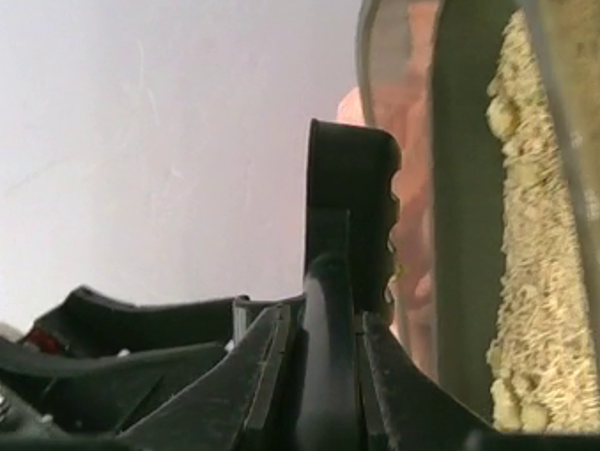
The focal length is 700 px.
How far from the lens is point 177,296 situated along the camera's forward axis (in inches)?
32.02

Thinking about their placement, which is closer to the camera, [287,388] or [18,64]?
[287,388]

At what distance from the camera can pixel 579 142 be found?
0.176 metres

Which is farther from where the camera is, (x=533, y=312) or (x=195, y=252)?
(x=195, y=252)

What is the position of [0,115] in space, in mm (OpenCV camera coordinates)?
(-333, -122, 791)

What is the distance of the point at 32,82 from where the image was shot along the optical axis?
795 mm

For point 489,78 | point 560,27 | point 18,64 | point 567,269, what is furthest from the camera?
point 18,64

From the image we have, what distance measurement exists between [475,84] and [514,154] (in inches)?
1.95

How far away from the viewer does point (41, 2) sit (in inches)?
31.30

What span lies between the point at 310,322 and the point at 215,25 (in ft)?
2.404

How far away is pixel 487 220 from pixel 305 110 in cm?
46.9

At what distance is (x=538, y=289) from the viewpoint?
355 millimetres

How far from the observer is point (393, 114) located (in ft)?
1.294

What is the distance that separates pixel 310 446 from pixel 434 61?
343 mm

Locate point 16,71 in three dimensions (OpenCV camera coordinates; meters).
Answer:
(-0.316, -0.172, 0.793)

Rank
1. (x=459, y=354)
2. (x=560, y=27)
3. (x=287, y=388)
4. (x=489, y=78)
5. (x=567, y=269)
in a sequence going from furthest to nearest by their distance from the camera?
(x=489, y=78)
(x=459, y=354)
(x=567, y=269)
(x=560, y=27)
(x=287, y=388)

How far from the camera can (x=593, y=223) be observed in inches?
6.76

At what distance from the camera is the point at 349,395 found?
0.100 metres

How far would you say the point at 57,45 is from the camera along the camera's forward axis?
79.7 cm

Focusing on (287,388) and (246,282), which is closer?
(287,388)

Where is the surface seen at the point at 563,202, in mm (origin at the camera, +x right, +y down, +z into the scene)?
(135, -12, 350)

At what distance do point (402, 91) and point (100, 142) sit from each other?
0.498 meters

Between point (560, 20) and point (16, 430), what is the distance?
307mm
